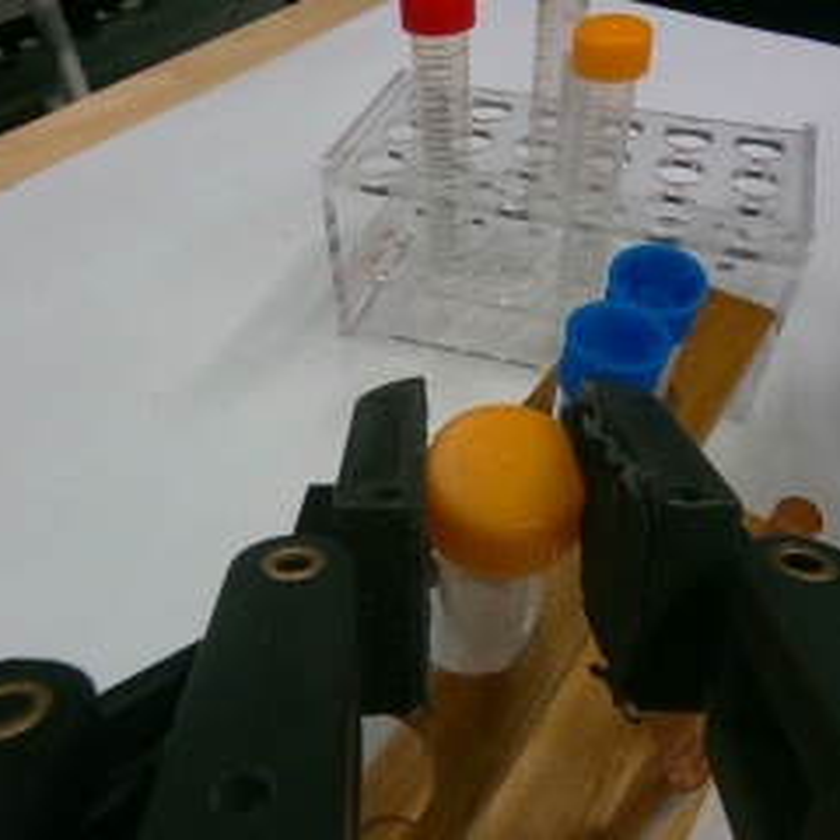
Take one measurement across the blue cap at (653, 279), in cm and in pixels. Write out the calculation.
Actual size ~ 1.6 cm
Endpoints: (620, 256), (697, 311)
Apparent size = sqrt((697 - 620)**2 + (311 - 256)**2) = 95 px
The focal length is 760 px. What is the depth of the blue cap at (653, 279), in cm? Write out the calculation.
Distance = focal length * actual size / apparent size = 760 * 1.6 / 95 = 12.8 cm
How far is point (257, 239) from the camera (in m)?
0.350
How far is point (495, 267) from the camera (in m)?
0.259
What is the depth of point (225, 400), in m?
0.279
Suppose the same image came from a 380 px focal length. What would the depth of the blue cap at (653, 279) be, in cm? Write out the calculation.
Distance = focal length * actual size / apparent size = 380 * 1.6 / 95 = 6.4 cm
